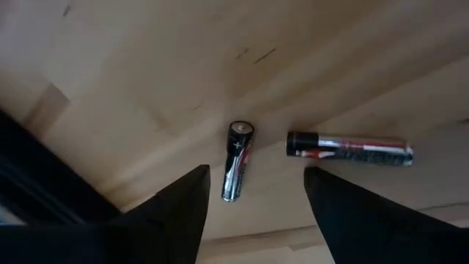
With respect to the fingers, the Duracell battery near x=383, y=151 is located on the right.
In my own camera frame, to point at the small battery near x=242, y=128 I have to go up.
